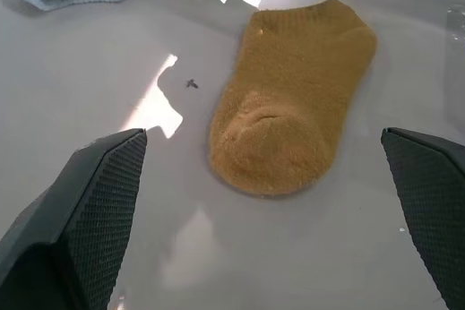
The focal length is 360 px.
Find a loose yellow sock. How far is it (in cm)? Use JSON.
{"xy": [289, 104], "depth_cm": 21.1}
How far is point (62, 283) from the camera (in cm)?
6.1
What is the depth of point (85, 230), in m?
0.06
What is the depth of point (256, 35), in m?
0.26
